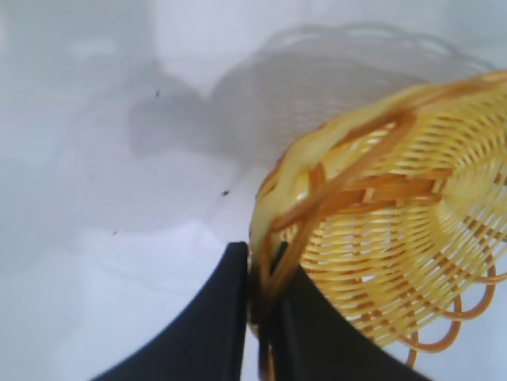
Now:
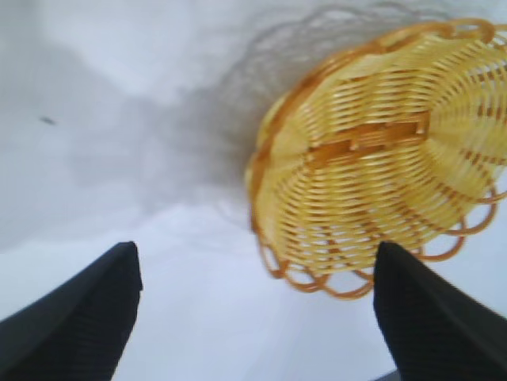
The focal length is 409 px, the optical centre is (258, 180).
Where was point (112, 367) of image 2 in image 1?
on the gripper
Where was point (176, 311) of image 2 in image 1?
hidden
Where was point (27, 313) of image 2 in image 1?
on the gripper
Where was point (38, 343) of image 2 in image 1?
on the gripper
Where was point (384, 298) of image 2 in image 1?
on the gripper
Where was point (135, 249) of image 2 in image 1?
on the gripper
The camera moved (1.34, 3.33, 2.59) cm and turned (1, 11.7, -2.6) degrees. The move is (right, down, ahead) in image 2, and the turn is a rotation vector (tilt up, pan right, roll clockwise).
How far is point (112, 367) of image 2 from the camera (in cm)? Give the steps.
In image 1: it moves with the camera, so can't triangulate
Depth by eye ≈ 10.2 cm
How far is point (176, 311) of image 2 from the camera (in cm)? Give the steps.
In image 1: hidden, so can't triangulate
Depth by eye ≈ 23.0 cm
